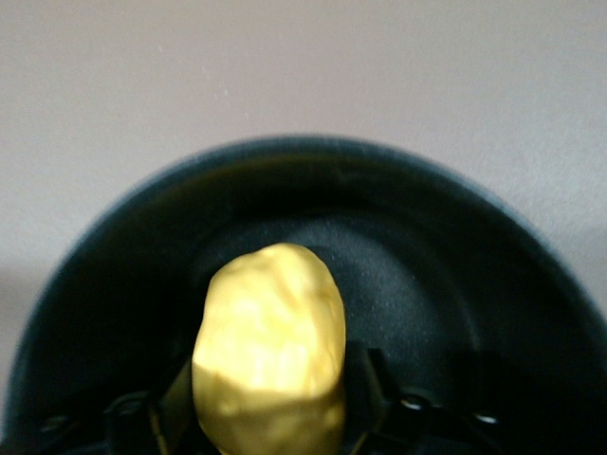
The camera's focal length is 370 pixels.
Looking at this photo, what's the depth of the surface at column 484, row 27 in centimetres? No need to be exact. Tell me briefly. About 18 centimetres.
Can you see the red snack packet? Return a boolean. False
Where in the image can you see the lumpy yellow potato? column 269, row 351
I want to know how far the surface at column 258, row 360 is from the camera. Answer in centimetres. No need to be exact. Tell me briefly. Roughly 12 centimetres.
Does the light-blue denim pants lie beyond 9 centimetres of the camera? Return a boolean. I can't tell, because I don't see any light-blue denim pants.
